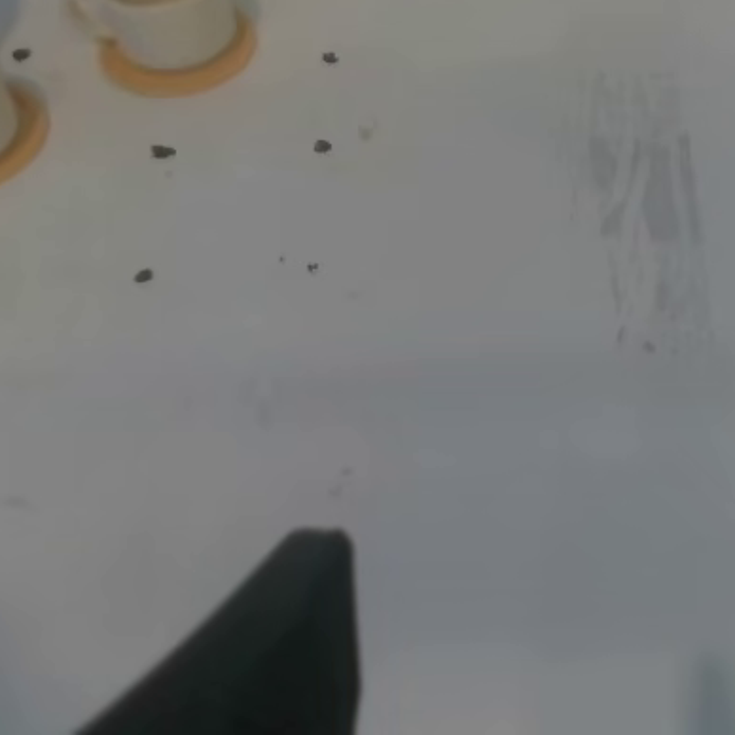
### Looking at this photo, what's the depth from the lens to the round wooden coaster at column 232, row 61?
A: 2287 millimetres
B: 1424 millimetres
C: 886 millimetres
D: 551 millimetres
D

